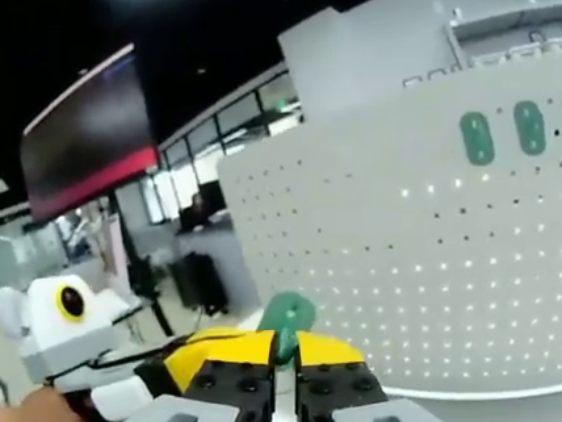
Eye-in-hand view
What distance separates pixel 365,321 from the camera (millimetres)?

305 millimetres

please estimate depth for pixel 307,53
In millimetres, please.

2631 millimetres

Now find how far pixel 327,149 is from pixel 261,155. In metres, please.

0.089 metres

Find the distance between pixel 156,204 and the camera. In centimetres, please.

477.7 centimetres

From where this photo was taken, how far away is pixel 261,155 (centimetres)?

32.5 centimetres

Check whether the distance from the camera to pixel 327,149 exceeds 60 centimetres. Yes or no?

no

